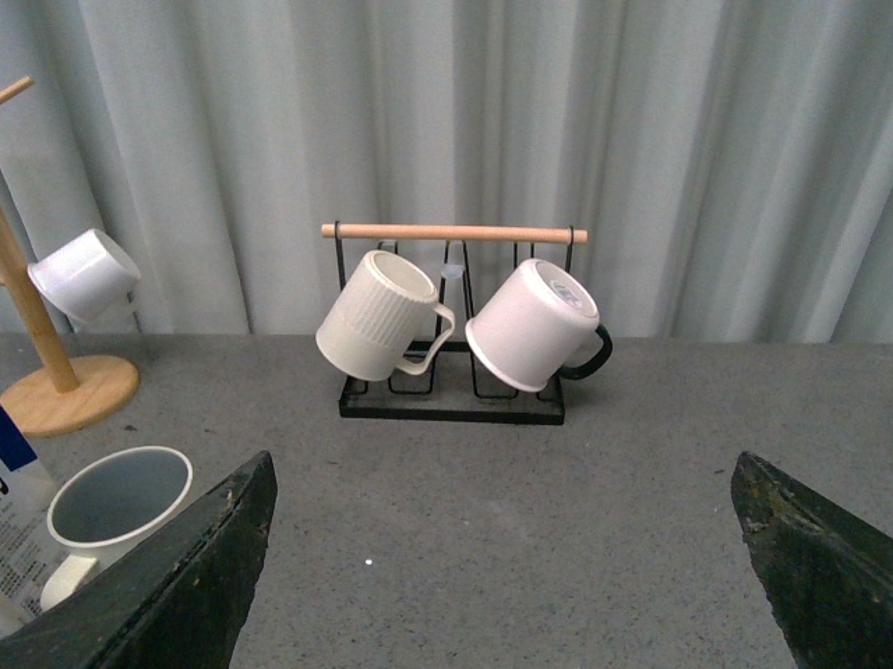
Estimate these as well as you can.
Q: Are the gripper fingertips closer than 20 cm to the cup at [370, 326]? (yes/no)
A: no
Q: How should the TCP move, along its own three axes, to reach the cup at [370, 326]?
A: 7.6 cm to the left; 16.2 cm down; 34.9 cm forward
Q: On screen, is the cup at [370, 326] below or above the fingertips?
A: above
